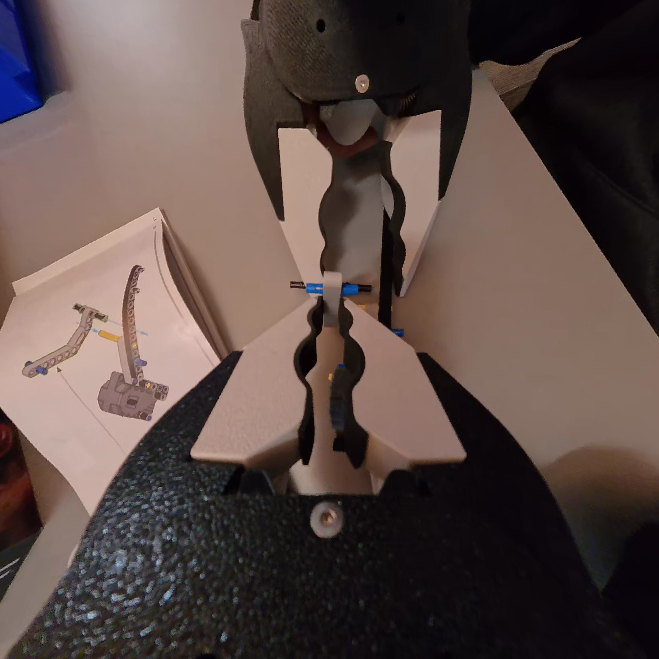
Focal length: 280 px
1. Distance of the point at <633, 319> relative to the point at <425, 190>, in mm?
About 174 mm apart.
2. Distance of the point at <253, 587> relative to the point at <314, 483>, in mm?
About 156 mm apart.
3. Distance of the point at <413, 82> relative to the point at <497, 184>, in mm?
About 127 mm apart.
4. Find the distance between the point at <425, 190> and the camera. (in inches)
It's roughly 5.7 in from the lens.
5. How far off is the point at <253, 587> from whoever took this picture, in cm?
It's 4.2 cm away.
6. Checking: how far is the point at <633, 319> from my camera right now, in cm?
I'd estimate 18.6 cm.
